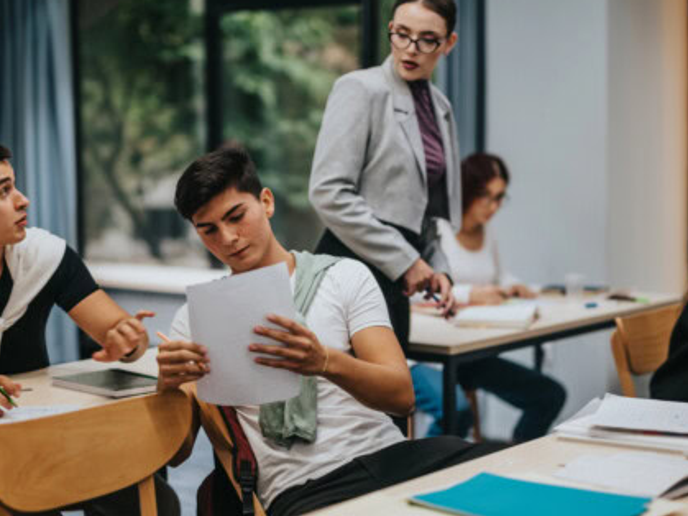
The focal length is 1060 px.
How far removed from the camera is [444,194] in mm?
3141

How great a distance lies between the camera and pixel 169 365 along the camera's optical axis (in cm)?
194

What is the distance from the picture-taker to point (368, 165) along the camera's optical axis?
2.94 meters

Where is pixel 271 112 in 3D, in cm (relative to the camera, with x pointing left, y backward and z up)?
(44, -653, 89)

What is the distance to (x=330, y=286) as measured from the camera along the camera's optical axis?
2.26 meters

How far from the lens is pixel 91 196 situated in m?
7.15

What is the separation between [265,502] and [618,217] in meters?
3.00

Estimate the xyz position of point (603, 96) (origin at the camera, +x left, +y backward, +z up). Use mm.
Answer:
(-1126, -4544, 702)

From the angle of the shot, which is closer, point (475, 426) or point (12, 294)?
point (12, 294)

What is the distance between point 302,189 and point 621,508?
5.05 meters

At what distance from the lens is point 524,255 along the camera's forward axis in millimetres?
4869

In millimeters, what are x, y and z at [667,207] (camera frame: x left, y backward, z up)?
(-1530, -4943, 237)

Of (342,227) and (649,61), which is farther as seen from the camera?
(649,61)

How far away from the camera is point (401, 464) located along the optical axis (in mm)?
2070

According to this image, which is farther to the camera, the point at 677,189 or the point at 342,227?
the point at 677,189

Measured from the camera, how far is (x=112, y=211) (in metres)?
7.16

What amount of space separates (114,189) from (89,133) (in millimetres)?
398

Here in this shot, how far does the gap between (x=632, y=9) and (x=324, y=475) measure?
129 inches

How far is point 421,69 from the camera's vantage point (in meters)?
2.91

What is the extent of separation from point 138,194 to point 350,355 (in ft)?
16.9

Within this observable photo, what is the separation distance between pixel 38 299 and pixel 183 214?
66cm

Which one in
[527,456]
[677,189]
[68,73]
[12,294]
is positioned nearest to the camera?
[527,456]

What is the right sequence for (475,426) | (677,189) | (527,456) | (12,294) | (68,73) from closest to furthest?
(527,456)
(12,294)
(475,426)
(677,189)
(68,73)
